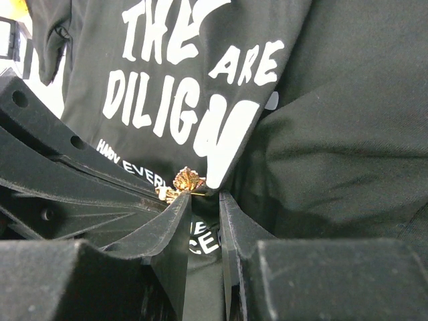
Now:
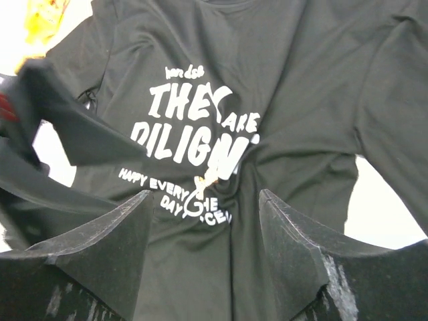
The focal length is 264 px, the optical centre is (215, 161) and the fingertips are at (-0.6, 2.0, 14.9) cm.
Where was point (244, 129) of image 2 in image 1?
[251, 80]
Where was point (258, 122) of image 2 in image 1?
[281, 60]
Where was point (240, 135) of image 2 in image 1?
[242, 96]
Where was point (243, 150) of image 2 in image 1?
[247, 125]
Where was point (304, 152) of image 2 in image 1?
[368, 151]
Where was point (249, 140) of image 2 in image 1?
[260, 105]
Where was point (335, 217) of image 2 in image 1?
out of view
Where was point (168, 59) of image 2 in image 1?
out of view
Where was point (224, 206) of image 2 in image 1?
[214, 225]
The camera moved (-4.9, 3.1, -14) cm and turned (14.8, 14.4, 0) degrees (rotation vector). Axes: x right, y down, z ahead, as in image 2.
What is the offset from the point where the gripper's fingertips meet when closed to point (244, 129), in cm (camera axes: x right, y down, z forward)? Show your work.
Match in image 1: (251, 80)
Lens distortion: small
With the camera's turn undone = (251, 80) rotated by (-14.8, -14.4, 0) degrees = (184, 151)
Disparity in x = 184 − 244 = -60 px
Pixels from centre = 184 − 215 = -31 px
Depth = (focal length × move right − pixels from centre × move ahead) / disparity = (264 × (-4.9) − (-31) × (-14)) / (-60) = (-1293.6 − 434) / (-60) = -1727.6 / (-60) = 28.8 cm
Right of the camera = (x − centre x) × depth / focal length = (244 − 215) × 28.8 / 264 = 3.2 cm
Down from the camera = (y − centre y) × depth / focal length = (129 − 161) × 28.8 / 264 = -3.5 cm
From the fingertips = (right, down, depth) − fingertips = (3.2, -3.5, 28.8) − (-0.6, 2.0, 14.9) = (3.8, -5.5, 13.9) cm
Between the fingers? no
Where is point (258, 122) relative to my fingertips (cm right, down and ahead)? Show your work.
Match in image 1: (281, 60)
Lens distortion: small
With the camera's turn undone = (281, 60) rotated by (-14.8, -14.4, 0) degrees = (211, 135)
Disparity in x = 211 − 258 = -47 px
Pixels from centre = 211 − 215 = -4 px
Depth = (focal length × move right − pixels from centre × move ahead) / disparity = (264 × (-4.9) − (-4) × (-14)) / (-47) = (-1293.6 − 56) / (-47) = -1349.6 / (-47) = 28.7 cm
Right of the camera ≈ 4.6 cm
Down from the camera ≈ -4.4 cm
From the fingertips = (right, down, depth) − fingertips = (4.6, -4.4, 28.7) − (-0.6, 2.0, 14.9) = (5.2, -6.4, 13.8) cm
Between the fingers? no
